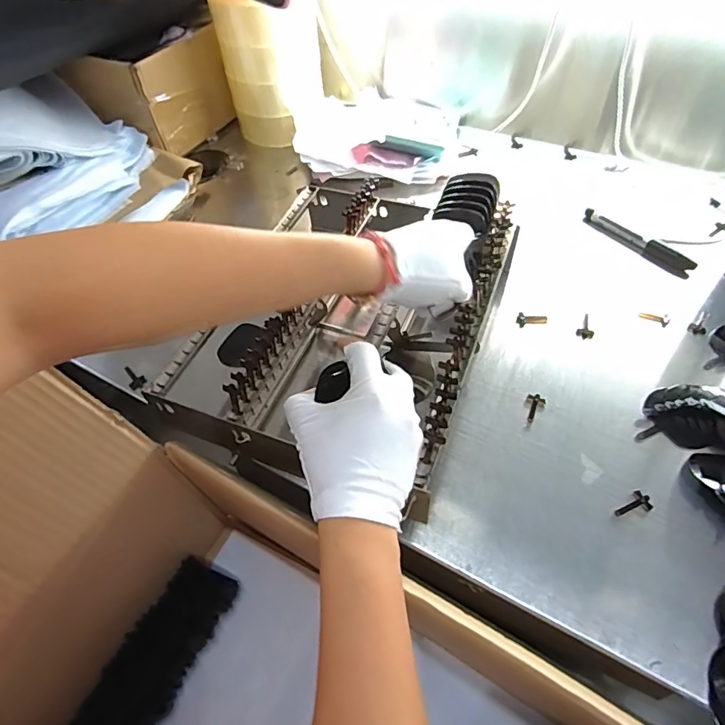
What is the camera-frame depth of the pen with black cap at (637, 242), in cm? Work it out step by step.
Opposite edges: (584, 211), (691, 271)
Real span across the line of sight ≈ 14.1 cm
Span in the image = √((691 − 584)² + (271 − 211)²) = 123 px
Focal length ≈ 480 px
Distance = focal length × real span / span in the image = 480 × 14.1 / 123 = 55.0 cm
